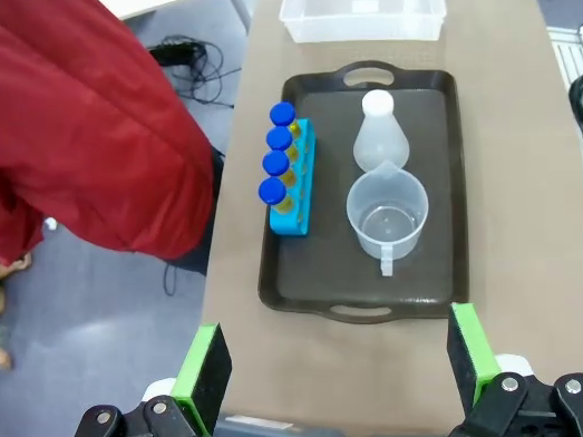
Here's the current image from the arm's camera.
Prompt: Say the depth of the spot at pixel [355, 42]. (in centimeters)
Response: Approx. 69.0 cm.

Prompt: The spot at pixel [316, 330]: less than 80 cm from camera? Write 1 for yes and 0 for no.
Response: 1

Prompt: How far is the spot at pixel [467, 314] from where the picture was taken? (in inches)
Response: Approx. 4.8 in.

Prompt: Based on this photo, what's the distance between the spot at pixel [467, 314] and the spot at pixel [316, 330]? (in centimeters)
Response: Approx. 44.9 cm.

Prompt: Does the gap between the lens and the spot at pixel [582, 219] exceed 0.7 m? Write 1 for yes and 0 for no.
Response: 0

